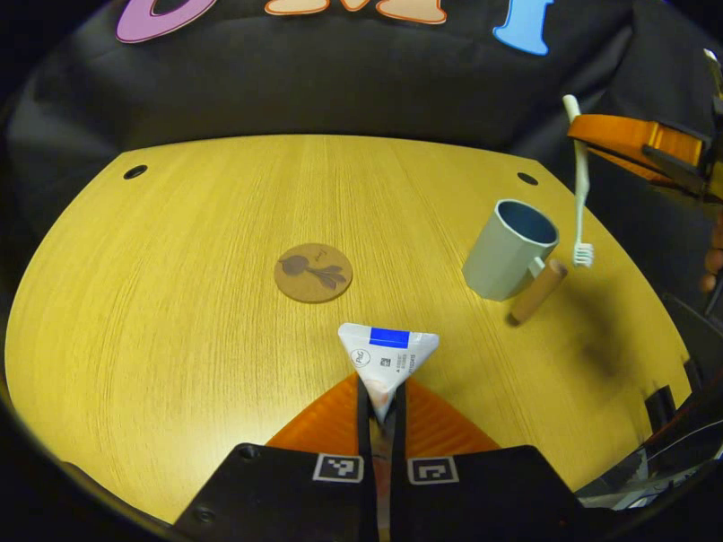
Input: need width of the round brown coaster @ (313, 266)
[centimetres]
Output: 8.2 cm
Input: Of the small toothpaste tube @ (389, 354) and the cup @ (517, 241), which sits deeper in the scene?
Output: The cup
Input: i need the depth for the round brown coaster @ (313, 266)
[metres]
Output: 0.300 m
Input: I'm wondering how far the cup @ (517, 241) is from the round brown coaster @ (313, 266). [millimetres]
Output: 206 mm
